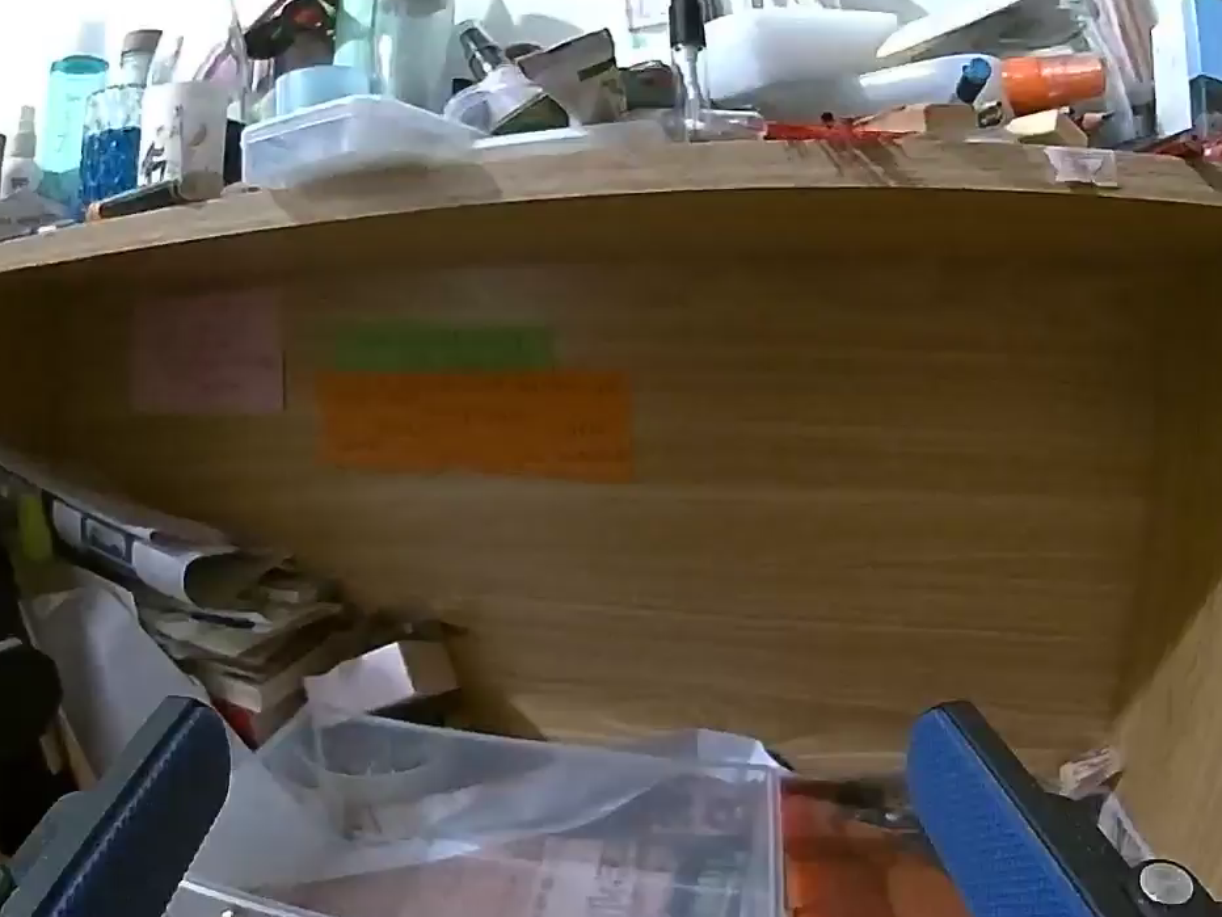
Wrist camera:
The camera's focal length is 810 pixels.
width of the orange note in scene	0.06 m
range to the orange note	0.48 m
